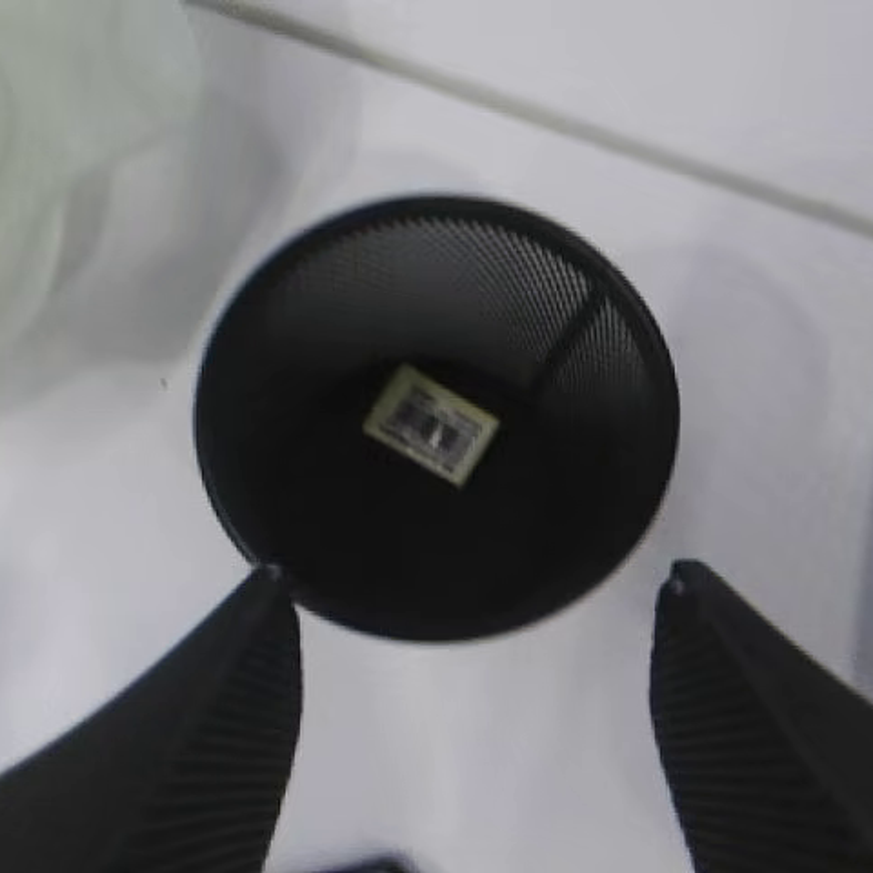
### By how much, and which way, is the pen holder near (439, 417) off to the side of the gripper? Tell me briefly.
Something like 0.7 centimetres left.

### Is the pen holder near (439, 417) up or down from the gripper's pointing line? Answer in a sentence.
Move down.

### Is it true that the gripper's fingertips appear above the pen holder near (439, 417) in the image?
No.

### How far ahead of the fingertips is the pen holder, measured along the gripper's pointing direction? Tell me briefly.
Close to 12.1 centimetres.

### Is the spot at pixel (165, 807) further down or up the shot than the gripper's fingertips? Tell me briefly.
The spot at pixel (165, 807) is further down in the shot.

